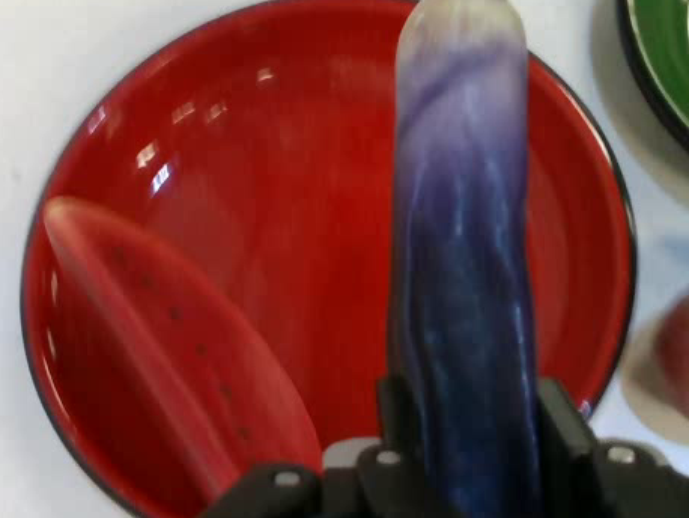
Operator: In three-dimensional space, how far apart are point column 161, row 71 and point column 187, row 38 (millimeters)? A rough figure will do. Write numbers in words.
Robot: Eighteen millimetres
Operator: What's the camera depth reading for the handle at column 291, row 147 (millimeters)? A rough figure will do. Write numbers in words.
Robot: Not found
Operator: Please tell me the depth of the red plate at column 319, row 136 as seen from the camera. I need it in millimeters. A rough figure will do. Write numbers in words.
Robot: Four hundred fourteen millimetres
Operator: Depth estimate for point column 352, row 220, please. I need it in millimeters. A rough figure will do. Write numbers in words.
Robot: Three hundred ninety-eight millimetres
